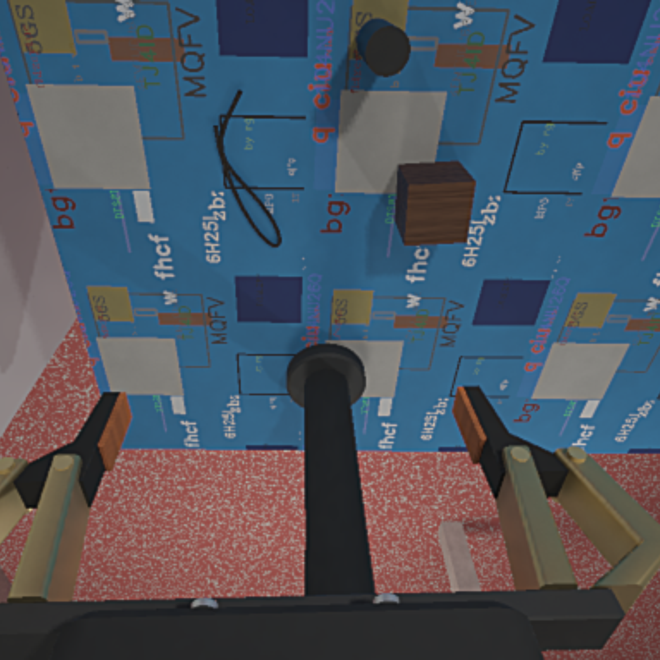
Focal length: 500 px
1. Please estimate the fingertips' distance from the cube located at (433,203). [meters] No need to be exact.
roughly 0.29 metres
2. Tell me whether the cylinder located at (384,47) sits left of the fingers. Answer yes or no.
no
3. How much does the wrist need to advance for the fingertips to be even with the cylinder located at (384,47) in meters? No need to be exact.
roughly 0.25 metres
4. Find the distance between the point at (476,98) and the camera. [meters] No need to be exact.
roughly 0.40 metres
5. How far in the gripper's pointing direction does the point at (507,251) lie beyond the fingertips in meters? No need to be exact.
roughly 0.32 metres
